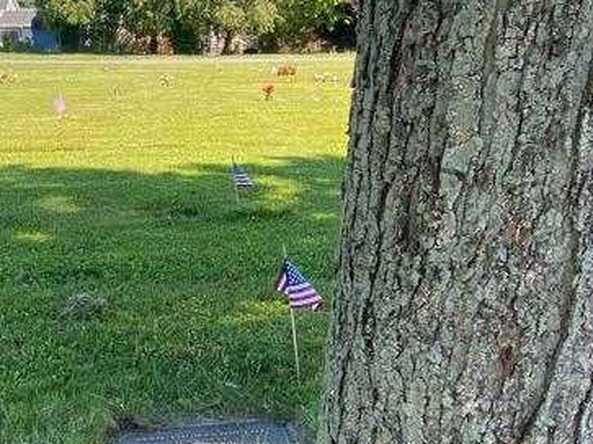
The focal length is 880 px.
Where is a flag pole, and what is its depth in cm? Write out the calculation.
Position in the image: (291, 324)
Opposite edges: (283, 245), (298, 382)
Apparent size = √((298 - 283)² + (382 - 245)²) = 138 px
Actual size ≈ 42.7 cm
Distance from the camera = focal length · actual size / apparent size = 880 · 42.7 / 138 = 272.3 cm
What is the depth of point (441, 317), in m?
1.872
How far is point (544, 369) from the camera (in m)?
1.868
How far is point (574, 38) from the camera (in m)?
1.813
